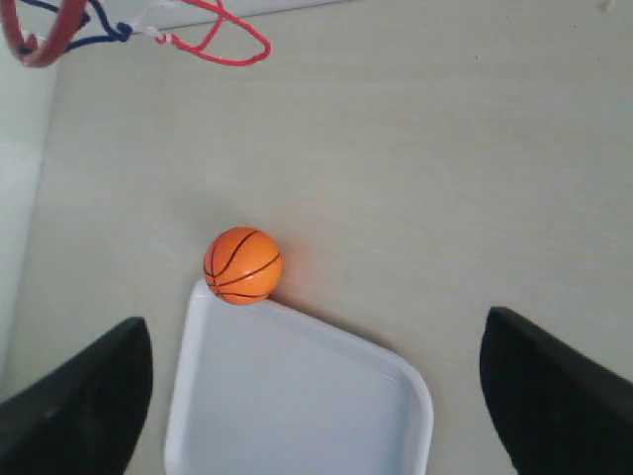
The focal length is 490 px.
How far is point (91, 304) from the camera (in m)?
0.634
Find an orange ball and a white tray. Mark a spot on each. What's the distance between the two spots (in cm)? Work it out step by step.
Orange ball: at (242, 263), depth ~ 32.5 cm
White tray: at (298, 397), depth ~ 35.0 cm
Offset across the image ~ 10.4 cm
Depth offset = 35.0 - 32.5 = 2.5 cm
Total distance = sqrt(offset across the image**2 + depth offset**2) = sqrt(10.4**2 + 2.5**2) = 10.7 cm
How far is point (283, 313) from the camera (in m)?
0.368
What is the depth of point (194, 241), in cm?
47.3
